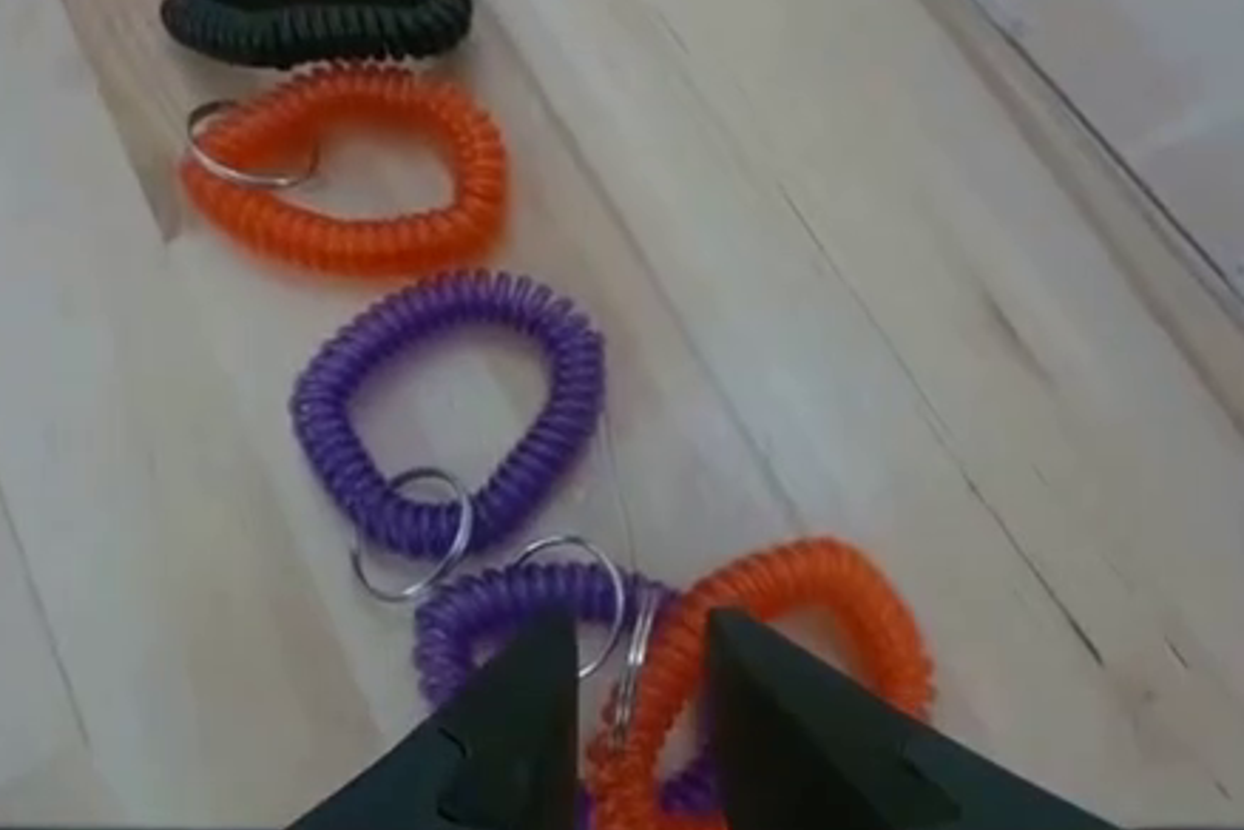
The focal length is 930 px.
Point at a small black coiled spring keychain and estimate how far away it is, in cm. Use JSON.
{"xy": [257, 15], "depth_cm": 17.4}
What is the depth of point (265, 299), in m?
0.171
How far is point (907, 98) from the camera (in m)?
0.177
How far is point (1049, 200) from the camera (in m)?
0.170
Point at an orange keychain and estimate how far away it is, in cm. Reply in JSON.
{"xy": [257, 135], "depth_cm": 17.3}
